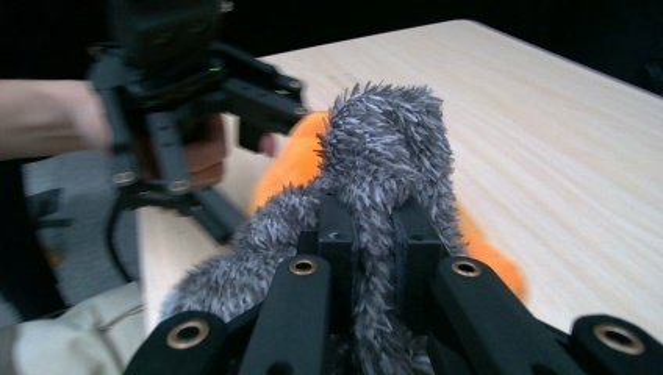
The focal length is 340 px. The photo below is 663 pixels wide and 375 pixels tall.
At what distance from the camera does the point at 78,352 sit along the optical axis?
0.287 metres

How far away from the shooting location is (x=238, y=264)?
85 mm

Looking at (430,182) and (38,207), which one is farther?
(38,207)

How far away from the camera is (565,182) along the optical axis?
310 mm

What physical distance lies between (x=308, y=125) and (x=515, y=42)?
21.37 inches

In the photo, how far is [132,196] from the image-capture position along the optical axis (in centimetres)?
14.4

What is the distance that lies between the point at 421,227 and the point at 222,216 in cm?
9.3

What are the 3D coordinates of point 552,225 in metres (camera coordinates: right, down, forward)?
(0.179, 0.031, 0.273)

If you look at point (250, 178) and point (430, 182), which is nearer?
point (430, 182)

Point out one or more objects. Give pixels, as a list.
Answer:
- orange toy [293, 157]

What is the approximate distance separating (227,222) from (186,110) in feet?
0.244

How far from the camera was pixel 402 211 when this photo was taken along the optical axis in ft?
0.272

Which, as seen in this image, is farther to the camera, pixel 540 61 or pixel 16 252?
pixel 540 61

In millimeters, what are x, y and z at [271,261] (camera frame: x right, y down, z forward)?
(-15, 19, 86)

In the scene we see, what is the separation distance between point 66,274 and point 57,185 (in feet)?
1.606

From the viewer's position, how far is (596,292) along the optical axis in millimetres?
230

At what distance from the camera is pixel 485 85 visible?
450mm

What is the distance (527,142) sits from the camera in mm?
355
